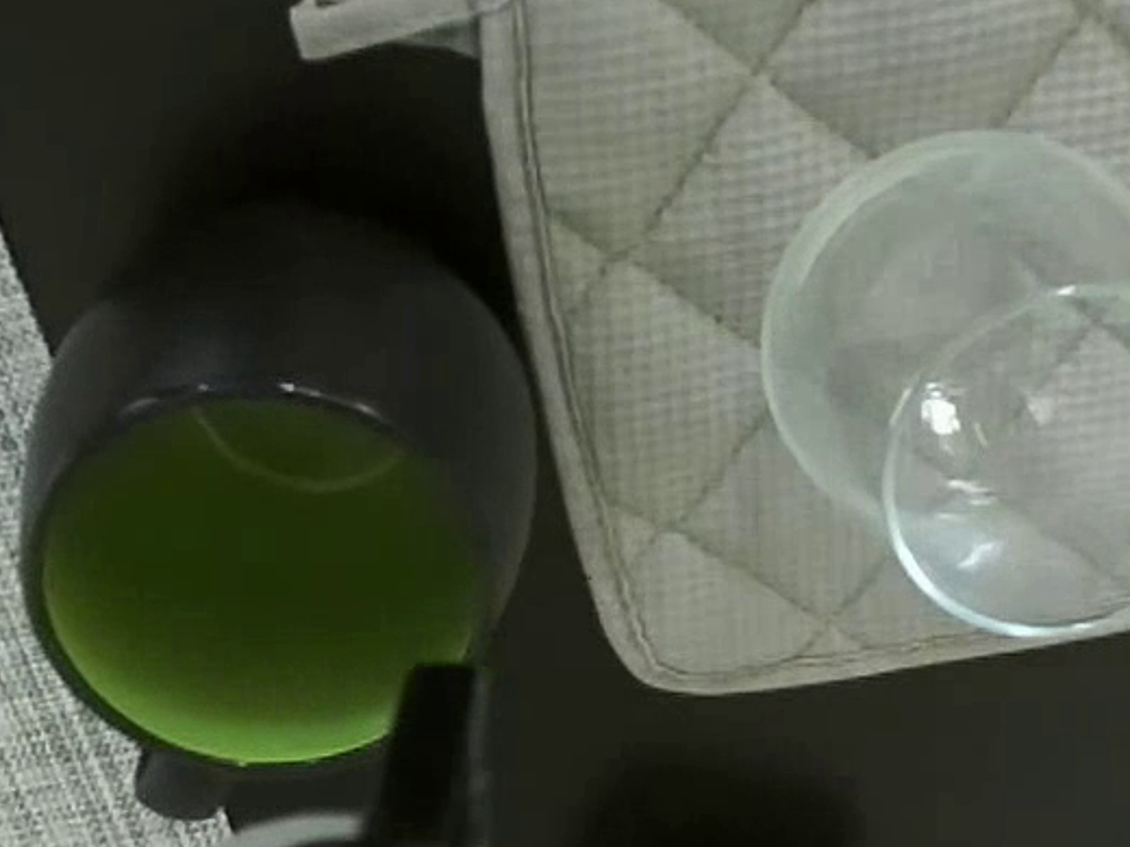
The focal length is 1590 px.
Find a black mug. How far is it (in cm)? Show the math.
Location: (274, 487)
Edge pixels: (63, 677), (485, 309)
Span in pixels = sqrt((485 - 63)^2 + (677 - 309)^2) = 560 px
Actual span: about 11.3 cm
Depth = focal length * actual span / span in pixels = 1590 * 11.3 / 560 = 32.1 cm
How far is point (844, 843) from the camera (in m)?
0.484
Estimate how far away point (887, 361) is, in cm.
39.6
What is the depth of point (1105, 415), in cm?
40.3
